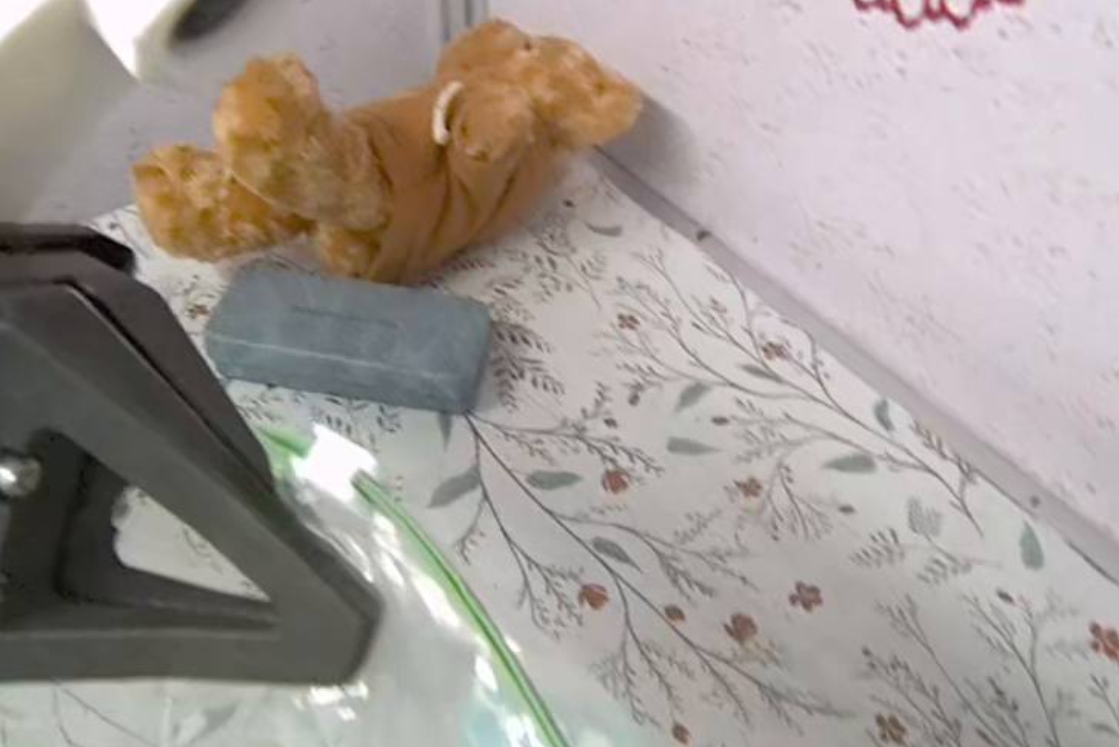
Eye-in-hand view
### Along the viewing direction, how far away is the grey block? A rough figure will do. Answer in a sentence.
In this image, the depth of the grey block is roughly 0.60 m.

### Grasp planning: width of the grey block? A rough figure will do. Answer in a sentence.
The physical width of the grey block comes out to 0.07 m.

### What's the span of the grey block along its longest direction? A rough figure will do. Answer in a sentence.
From one end to the other, the grey block is roughly 0.16 m.

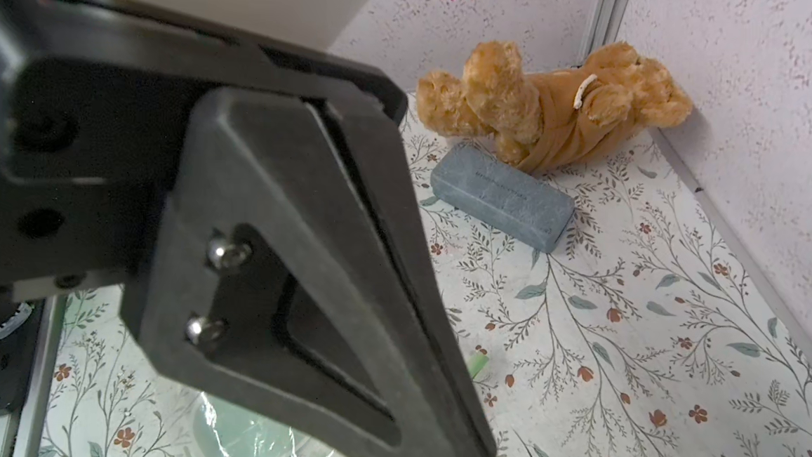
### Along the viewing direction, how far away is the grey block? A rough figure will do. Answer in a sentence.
In this image, the depth of the grey block is roughly 0.52 m.

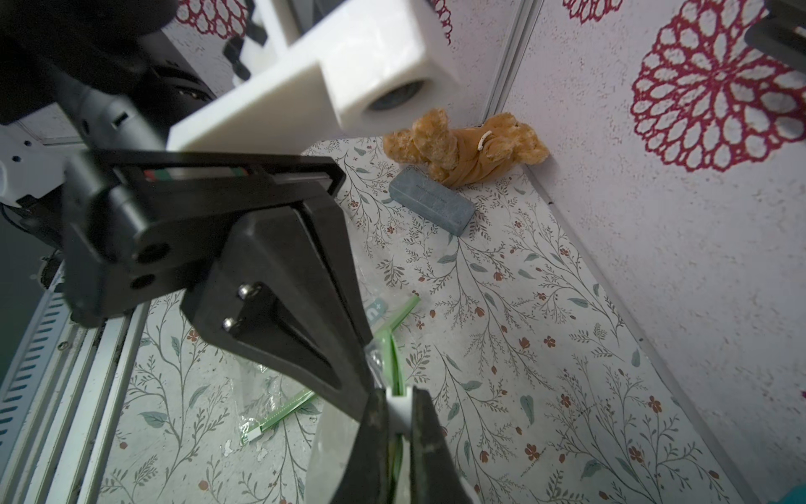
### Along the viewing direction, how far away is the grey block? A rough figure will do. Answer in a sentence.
In this image, the depth of the grey block is roughly 0.53 m.

